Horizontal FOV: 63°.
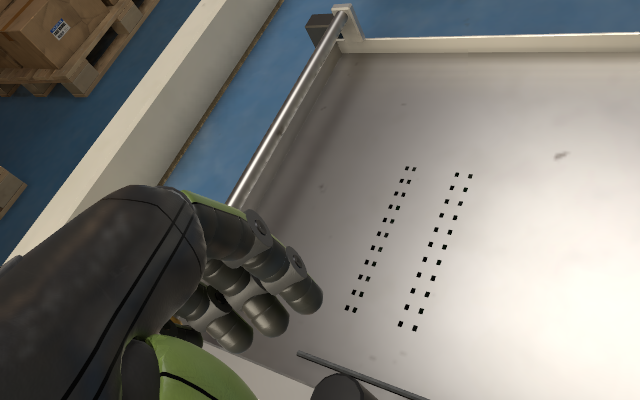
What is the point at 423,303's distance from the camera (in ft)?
1.10

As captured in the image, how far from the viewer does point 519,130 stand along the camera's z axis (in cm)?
38.3

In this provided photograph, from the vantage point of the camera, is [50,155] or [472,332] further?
[50,155]

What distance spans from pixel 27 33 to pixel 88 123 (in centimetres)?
47.9

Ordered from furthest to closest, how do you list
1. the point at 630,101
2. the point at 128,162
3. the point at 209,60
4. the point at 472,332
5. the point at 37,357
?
the point at 209,60 → the point at 128,162 → the point at 630,101 → the point at 472,332 → the point at 37,357

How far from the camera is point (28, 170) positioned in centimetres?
237.7

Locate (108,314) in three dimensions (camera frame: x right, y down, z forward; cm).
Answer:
(-3.7, 2.0, 9.1)

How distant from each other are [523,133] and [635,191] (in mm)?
86

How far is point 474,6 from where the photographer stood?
0.57 m

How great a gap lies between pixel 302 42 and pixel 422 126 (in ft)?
0.99

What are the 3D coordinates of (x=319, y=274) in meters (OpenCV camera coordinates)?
(0.000, 0.054, 0.380)

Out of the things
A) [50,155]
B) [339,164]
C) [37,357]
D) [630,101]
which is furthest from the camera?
[50,155]

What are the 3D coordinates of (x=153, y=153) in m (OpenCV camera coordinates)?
(-0.192, -0.054, 0.600)

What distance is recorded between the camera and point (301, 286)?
20.0cm

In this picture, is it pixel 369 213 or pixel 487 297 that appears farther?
pixel 369 213

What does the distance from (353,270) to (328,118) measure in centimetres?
16.1

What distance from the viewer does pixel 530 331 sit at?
0.987 feet

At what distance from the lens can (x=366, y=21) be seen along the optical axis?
2.093ft

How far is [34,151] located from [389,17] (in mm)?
2325

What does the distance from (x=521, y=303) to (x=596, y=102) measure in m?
0.16

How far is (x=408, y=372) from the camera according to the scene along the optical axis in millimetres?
315

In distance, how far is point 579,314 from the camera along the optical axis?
296 millimetres

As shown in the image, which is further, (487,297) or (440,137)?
(440,137)
